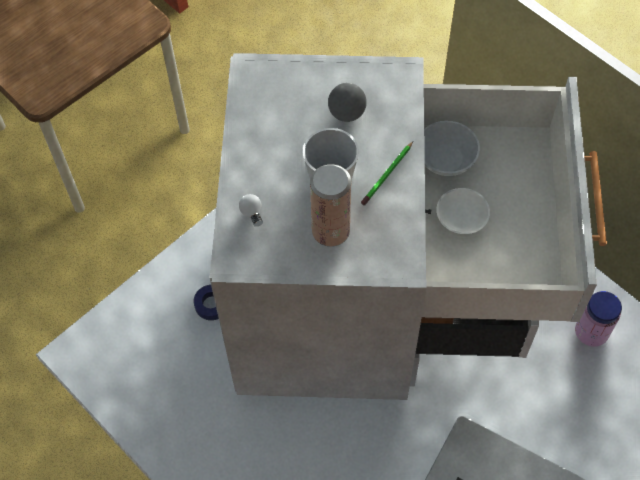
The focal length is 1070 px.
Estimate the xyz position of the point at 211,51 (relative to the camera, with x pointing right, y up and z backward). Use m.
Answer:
(-0.328, 0.570, -3.233)

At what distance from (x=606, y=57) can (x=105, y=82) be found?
1675 mm

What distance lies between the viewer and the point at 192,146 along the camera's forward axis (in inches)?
120.76

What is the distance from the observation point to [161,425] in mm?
1805

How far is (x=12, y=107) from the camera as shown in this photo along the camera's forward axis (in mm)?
3141

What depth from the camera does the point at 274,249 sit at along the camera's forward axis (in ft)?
4.841

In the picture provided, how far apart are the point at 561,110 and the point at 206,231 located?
2.300ft

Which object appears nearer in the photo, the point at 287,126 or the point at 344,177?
the point at 344,177

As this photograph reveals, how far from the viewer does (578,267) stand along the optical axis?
149.9 centimetres

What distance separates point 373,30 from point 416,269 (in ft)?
6.335

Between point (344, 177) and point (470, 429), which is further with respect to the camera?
point (470, 429)

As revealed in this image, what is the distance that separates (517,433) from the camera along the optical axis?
179.1 cm

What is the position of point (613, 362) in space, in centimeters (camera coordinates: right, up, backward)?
(50.8, -21.2, -185.0)

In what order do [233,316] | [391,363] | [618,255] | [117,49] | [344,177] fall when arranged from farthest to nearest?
[117,49] → [618,255] → [391,363] → [233,316] → [344,177]

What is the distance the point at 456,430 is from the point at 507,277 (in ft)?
1.054

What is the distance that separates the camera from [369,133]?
1.567m

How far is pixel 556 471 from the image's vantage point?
1747mm
